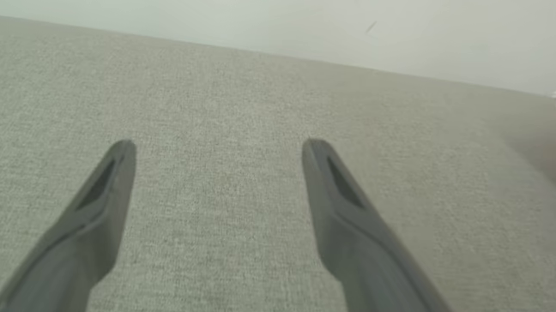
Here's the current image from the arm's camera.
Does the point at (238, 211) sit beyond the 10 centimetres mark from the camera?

yep

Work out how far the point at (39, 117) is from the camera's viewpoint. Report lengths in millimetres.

About 246 millimetres from the camera.

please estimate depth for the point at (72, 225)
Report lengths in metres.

It's about 0.075 metres away.

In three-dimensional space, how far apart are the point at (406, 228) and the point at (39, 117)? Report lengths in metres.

It's about 0.233 metres.

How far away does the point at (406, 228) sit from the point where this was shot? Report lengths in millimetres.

Roughly 247 millimetres from the viewpoint.

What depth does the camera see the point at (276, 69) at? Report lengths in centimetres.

38.9 centimetres or so.

